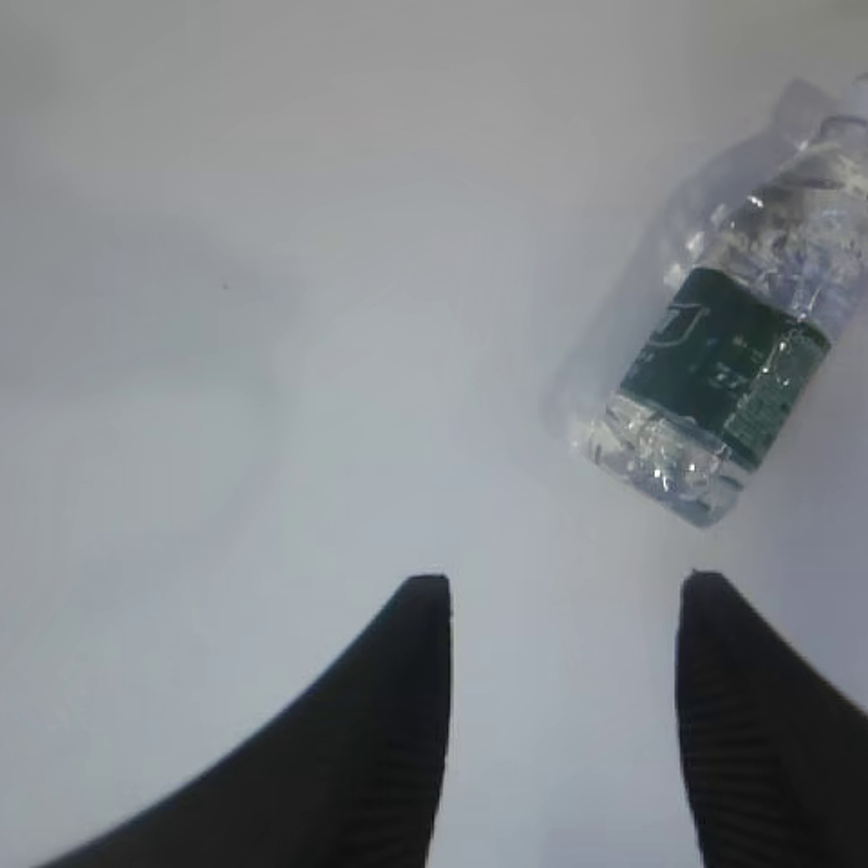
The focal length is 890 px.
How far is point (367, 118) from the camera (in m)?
0.38
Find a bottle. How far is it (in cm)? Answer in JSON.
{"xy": [695, 416], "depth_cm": 31.0}
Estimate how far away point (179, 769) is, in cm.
36.6
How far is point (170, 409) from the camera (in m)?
0.37
